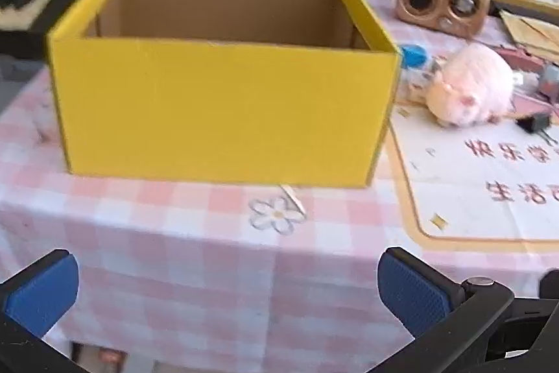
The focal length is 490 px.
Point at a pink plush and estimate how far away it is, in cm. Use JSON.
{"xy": [471, 91], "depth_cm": 41.7}
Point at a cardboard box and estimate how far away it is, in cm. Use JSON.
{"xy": [212, 73], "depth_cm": 31.4}
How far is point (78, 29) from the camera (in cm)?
34.6
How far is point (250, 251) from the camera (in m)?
0.33
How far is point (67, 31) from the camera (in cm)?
32.4
